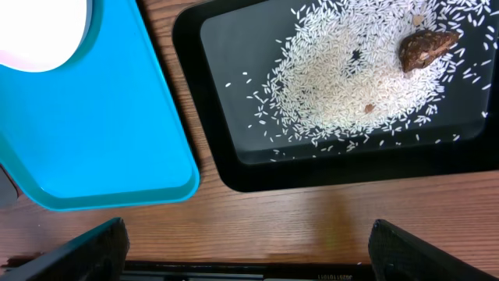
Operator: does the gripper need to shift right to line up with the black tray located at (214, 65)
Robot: no
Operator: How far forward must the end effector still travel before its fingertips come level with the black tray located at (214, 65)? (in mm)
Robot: 193
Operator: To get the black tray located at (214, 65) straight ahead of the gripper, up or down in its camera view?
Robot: up
